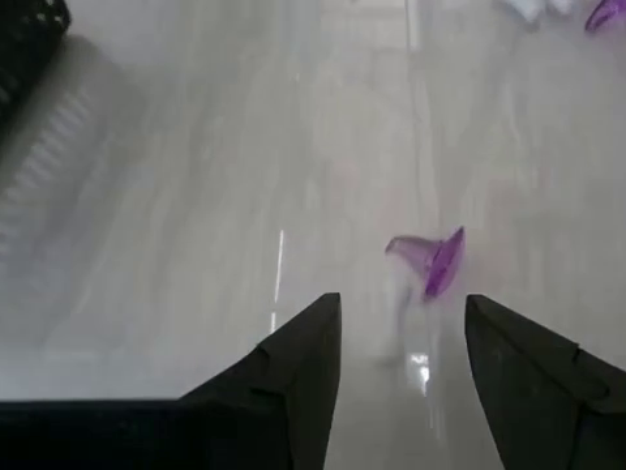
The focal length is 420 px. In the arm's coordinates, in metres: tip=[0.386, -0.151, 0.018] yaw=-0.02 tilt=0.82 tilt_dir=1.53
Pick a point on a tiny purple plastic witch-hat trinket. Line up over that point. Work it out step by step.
Tiny purple plastic witch-hat trinket: pixel (431, 261)
Going straight down, the gripper lands at: (399, 330)
Error right in the image ~ 0.011 m
Error up in the image ~ 0.022 m
Image right, in the arm's axes = (cos(yaw), sin(yaw)) = (cos(-0.02), sin(-0.02)) = (1.000, -0.020)
Image up, in the arm's axes = (-sin(yaw), cos(yaw)) = (0.020, 1.000)
Move = error right * image right + error up * image up = 0.011 * (1.000, -0.020) + 0.022 * (0.020, 1.000) = (0.011, 0.022) m
New position = tip + move = (0.386, -0.151) + (0.011, 0.022) = (0.397, -0.129) m
Distance to move = sqrt(0.011**2 + 0.022**2) = 0.025 m
Lined up before the move (within 0.02 m)? 0.025 >= 0.02, so no
